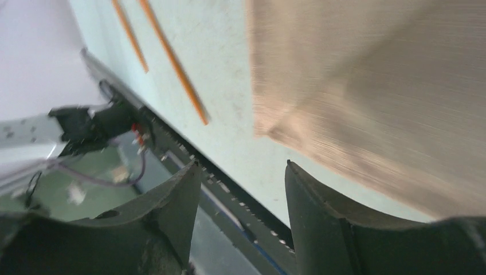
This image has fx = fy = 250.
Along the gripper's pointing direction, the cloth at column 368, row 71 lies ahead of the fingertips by 23 millimetres.
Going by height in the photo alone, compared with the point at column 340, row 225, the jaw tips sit higher.
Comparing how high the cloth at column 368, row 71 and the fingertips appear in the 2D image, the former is higher.
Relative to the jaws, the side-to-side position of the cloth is 64 millimetres to the right.
